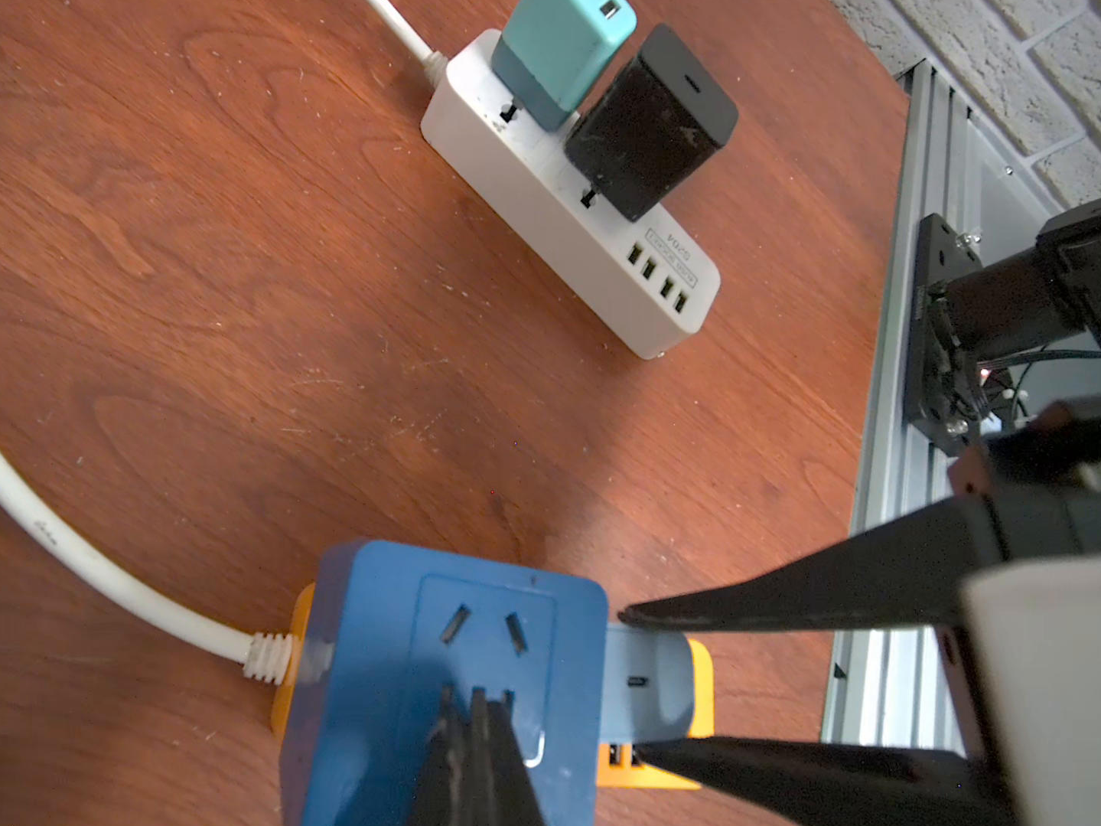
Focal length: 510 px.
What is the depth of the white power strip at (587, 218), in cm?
21.1
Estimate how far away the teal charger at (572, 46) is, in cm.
18.9
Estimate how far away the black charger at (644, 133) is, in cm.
19.0
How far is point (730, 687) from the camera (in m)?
0.239
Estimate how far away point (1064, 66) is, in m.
0.472
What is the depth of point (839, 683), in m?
0.279
